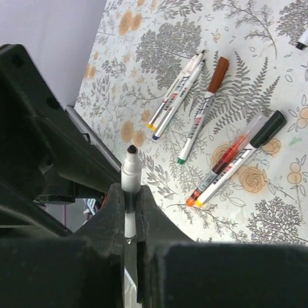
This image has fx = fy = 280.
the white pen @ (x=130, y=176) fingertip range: 0.030 m
